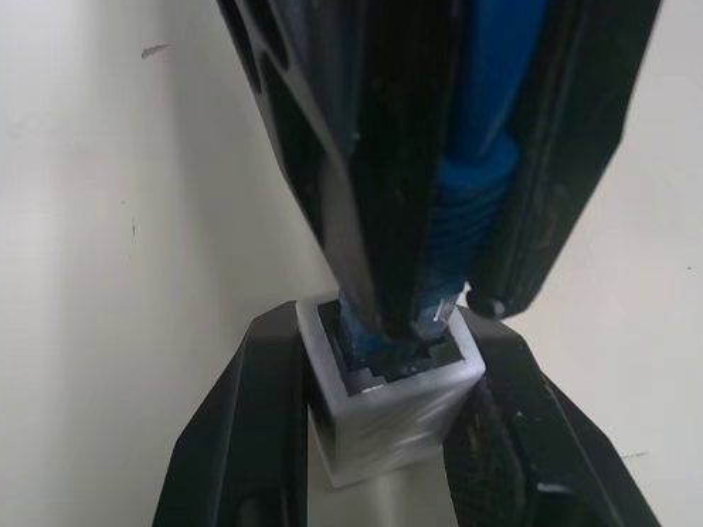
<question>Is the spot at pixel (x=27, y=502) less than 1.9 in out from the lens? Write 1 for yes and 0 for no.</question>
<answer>0</answer>
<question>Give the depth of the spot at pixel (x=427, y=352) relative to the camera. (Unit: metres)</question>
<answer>approximately 0.072 m</answer>
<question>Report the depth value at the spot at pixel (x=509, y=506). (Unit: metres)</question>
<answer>approximately 0.063 m</answer>
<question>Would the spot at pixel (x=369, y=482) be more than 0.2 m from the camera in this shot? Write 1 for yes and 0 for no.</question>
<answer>0</answer>
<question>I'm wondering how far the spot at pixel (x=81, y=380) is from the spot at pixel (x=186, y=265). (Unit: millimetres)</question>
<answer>approximately 30 mm</answer>
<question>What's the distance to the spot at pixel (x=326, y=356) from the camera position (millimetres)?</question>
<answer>approximately 74 mm</answer>
